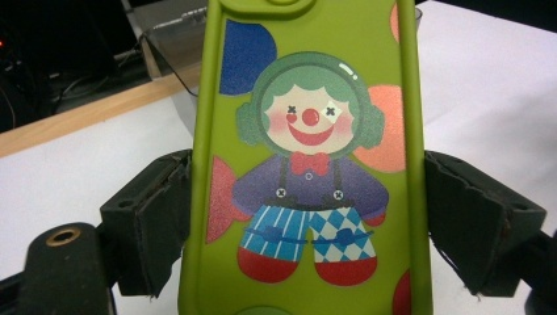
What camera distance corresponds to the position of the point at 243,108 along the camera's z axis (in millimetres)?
89

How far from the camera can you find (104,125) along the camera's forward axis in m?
0.349

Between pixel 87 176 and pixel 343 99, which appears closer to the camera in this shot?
pixel 343 99

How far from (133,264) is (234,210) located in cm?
2.9

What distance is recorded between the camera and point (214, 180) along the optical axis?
84 mm

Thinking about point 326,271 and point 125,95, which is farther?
point 125,95

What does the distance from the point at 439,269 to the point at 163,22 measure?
341mm

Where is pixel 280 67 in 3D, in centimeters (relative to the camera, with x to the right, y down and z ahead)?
(0.1, -2.9, 9.1)

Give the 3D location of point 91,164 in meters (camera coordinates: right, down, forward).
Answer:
(-0.200, 0.007, 0.302)

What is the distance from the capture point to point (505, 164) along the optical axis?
257 mm

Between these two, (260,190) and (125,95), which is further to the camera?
(125,95)

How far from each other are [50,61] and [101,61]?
1.128 feet

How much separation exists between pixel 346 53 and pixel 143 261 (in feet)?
0.270

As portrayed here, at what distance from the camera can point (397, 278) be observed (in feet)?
0.260

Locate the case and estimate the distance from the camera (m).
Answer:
[309, 158], 0.085 m

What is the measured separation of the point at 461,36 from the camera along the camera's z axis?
1.421 feet

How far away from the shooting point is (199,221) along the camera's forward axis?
0.266ft

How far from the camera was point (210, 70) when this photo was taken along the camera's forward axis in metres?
0.090
